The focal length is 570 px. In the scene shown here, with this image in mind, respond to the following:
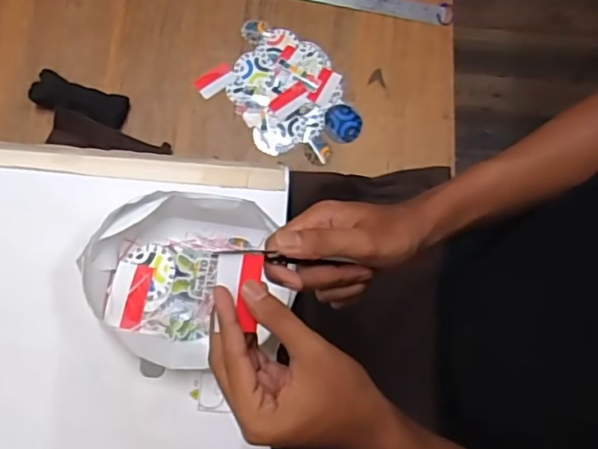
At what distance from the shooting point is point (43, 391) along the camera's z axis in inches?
22.14

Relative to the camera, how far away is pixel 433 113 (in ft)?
2.630

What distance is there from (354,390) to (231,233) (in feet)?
0.826

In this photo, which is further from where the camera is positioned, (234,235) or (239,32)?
(239,32)

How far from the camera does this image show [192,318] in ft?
1.864

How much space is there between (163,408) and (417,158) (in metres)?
0.464

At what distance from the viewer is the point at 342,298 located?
1.473 ft

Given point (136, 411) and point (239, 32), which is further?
point (239, 32)

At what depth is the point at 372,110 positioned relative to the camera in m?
0.802

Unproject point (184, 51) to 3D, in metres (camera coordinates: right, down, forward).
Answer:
(-0.163, -0.246, 0.811)

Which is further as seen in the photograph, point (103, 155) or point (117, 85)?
point (117, 85)

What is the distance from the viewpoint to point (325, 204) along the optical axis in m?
0.433

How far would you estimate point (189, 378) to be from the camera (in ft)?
1.846

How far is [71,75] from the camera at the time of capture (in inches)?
31.35

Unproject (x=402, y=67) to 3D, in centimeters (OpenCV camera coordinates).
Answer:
(14.7, -22.1, 80.7)

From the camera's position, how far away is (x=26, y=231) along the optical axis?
0.585 metres

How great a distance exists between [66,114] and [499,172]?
1.939 ft

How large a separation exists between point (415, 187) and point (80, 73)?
49.0cm

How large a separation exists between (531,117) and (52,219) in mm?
1431

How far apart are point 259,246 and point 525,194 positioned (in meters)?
0.260

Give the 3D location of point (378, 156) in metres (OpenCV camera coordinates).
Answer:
(0.110, -0.094, 0.796)
